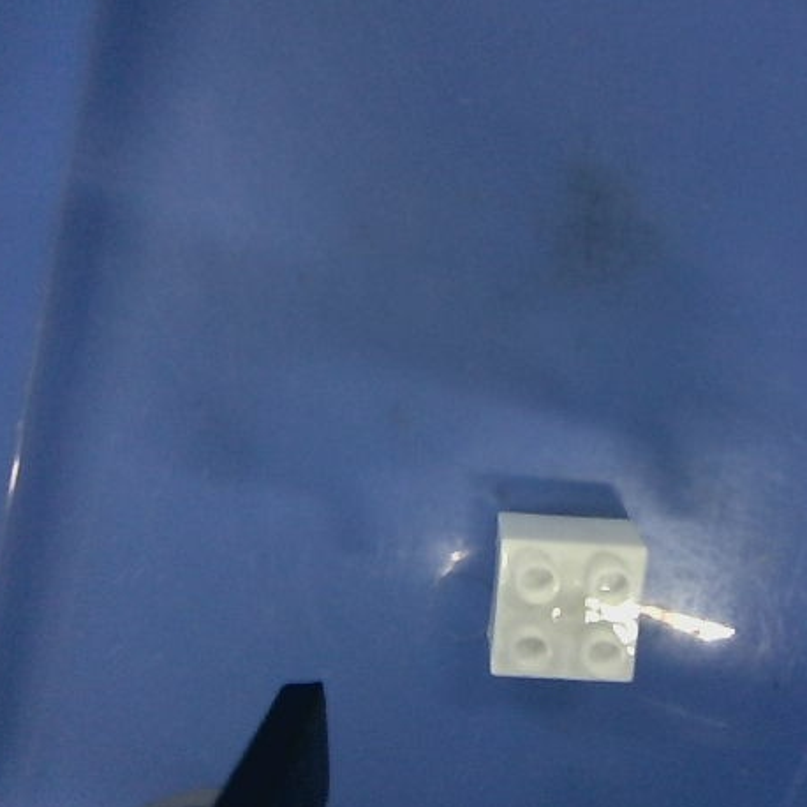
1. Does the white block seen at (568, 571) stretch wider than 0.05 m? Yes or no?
No
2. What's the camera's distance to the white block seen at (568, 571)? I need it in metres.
Close to 0.185 m.
